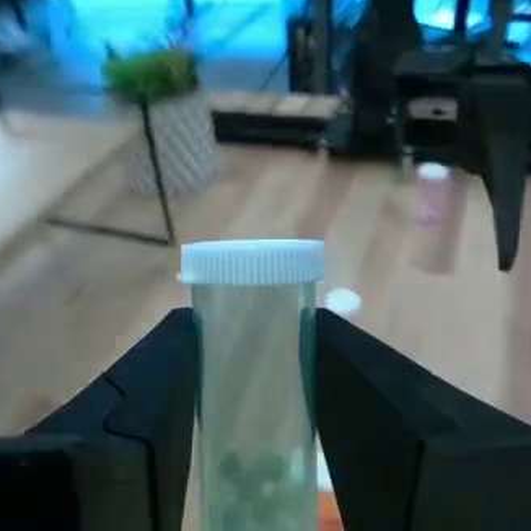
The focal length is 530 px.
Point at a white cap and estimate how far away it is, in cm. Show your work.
Position in the image: (235, 261)
Edge pixels: (181, 262), (323, 262)
Size in the image = 323 − 181 = 142 px
Actual size ≈ 2.5 cm
Distance = focal length × actual size ÷ size in the image = 530 × 2.5 ÷ 142 = 9.3 cm
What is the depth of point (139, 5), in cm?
444.4
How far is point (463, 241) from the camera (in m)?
0.55
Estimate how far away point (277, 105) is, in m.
0.87
